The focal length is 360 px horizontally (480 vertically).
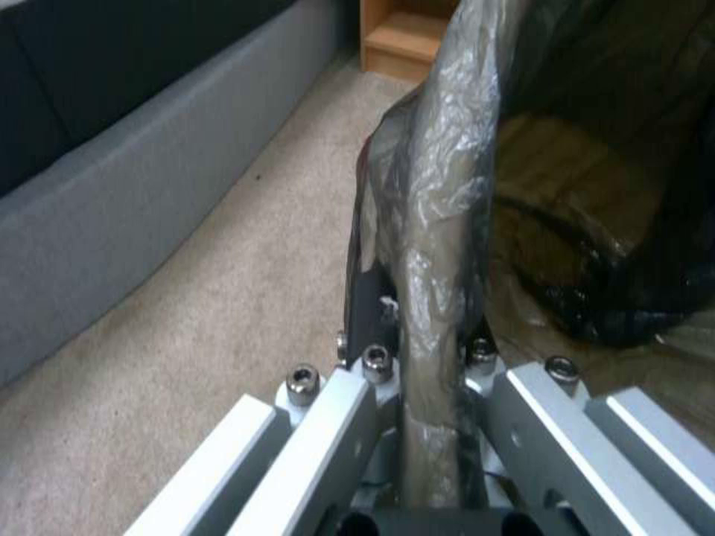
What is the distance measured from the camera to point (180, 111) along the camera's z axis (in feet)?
1.805

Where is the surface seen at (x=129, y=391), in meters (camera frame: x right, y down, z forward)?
(-0.310, 0.124, 0.493)

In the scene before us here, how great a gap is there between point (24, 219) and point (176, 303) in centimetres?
20.3

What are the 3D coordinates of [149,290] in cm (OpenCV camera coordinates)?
(-33.6, 2.4, 58.8)

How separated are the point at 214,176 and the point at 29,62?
0.939ft

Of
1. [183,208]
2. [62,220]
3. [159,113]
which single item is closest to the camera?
[62,220]

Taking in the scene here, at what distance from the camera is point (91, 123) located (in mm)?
473

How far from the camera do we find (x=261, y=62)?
2.264ft

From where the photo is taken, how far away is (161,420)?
1.543 feet

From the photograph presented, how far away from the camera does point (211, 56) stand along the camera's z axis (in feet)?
1.966

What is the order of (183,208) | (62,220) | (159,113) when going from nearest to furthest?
1. (62,220)
2. (159,113)
3. (183,208)

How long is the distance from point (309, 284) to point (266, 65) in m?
0.355

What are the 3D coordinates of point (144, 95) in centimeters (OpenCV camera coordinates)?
(-30.4, -19.1, 51.9)

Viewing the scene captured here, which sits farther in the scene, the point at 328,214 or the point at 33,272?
the point at 328,214

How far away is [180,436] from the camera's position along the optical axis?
18.02 inches

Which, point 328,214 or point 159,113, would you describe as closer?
point 159,113

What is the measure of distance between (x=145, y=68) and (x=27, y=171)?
0.178 metres

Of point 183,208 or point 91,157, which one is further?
point 183,208

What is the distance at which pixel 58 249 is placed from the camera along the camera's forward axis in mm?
468

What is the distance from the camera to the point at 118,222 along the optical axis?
51.9cm

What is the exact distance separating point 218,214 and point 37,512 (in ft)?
1.341

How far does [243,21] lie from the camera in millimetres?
641

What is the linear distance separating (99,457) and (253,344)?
0.694 feet
